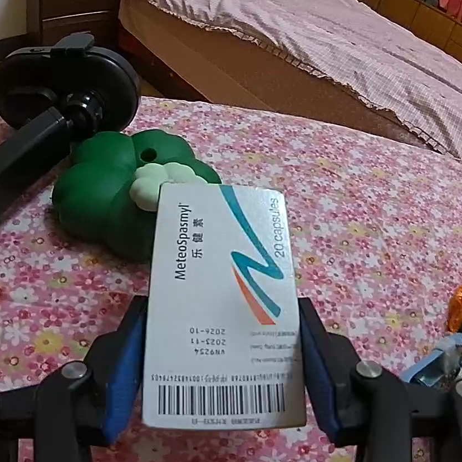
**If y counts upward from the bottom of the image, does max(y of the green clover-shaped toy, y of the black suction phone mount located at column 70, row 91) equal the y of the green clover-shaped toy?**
No

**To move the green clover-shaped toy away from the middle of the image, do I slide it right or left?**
Left

